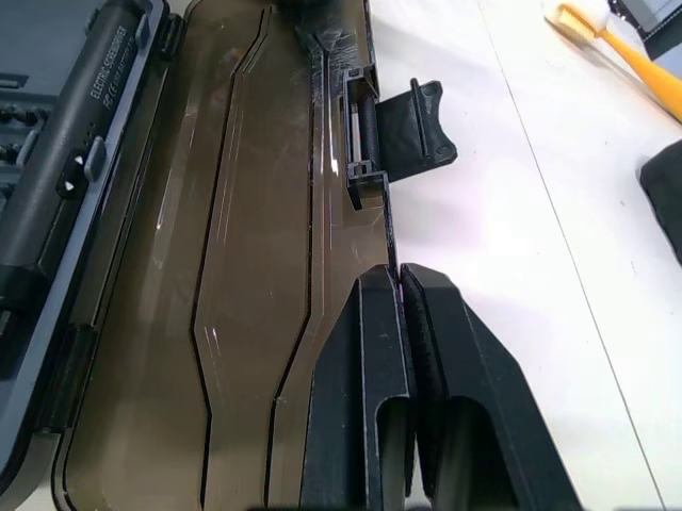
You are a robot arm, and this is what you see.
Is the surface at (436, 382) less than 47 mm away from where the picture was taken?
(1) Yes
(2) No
(2) No

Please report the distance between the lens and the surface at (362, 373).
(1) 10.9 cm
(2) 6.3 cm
(2) 6.3 cm

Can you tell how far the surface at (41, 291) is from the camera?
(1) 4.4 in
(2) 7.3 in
(1) 4.4 in

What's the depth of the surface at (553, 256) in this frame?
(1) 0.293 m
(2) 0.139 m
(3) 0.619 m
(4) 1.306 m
(1) 0.293 m

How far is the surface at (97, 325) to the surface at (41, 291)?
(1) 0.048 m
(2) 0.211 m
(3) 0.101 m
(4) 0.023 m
(4) 0.023 m

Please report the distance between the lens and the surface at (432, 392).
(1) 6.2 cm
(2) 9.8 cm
(1) 6.2 cm

